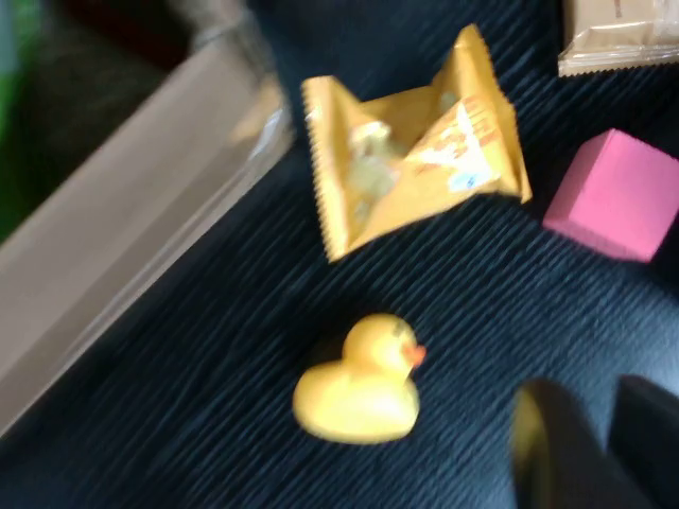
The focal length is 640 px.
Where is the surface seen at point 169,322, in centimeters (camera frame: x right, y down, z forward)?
(-5.3, 1.7, 20.6)

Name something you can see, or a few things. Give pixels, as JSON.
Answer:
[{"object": "yellow packet", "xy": [408, 159]}]

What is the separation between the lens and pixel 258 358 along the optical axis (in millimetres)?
208

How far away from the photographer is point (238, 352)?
20.8 cm

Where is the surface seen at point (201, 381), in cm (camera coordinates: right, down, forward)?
(-4.4, 3.6, 20.9)

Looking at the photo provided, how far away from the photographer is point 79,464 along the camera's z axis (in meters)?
0.209

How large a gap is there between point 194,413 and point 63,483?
0.157 ft

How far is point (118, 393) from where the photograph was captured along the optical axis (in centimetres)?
20.8

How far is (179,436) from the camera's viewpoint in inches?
8.25

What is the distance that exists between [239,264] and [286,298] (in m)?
0.019

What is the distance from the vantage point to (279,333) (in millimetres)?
208

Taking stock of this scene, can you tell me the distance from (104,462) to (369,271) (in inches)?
4.16

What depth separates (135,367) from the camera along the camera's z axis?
0.681 ft

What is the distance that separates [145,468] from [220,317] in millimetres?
55

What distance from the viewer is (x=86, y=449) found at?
209 mm
